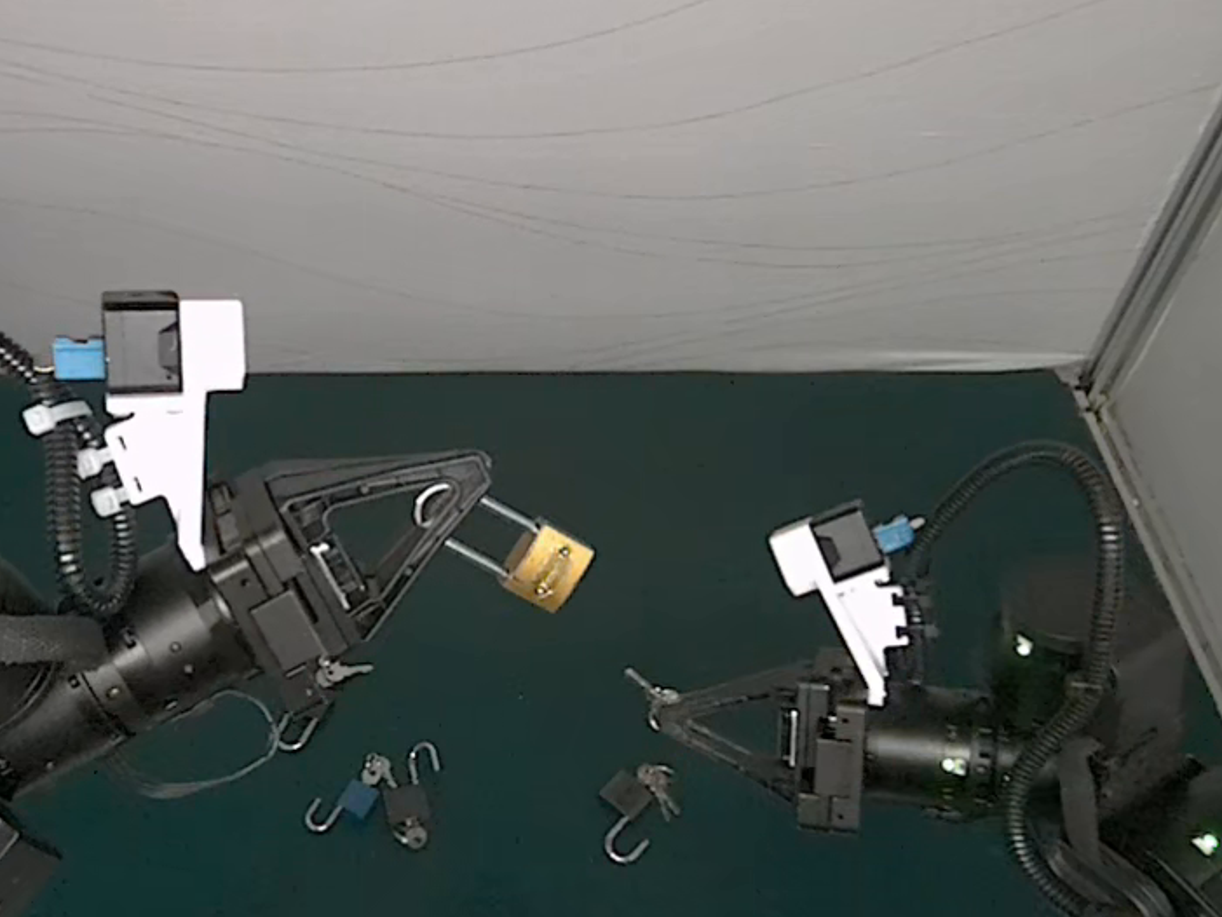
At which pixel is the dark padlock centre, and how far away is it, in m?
(410, 825), 0.942 m
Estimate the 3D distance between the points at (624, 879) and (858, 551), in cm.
41.8
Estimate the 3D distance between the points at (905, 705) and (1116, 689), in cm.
10.6
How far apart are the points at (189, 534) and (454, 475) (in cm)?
10.0
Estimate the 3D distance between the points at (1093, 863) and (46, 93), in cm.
91.6
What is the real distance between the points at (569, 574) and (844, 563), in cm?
17.8
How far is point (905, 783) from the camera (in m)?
0.594
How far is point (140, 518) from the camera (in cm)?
44.3
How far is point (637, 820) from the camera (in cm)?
94.7
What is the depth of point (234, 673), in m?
0.445
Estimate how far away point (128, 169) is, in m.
1.078
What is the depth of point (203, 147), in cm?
108.0
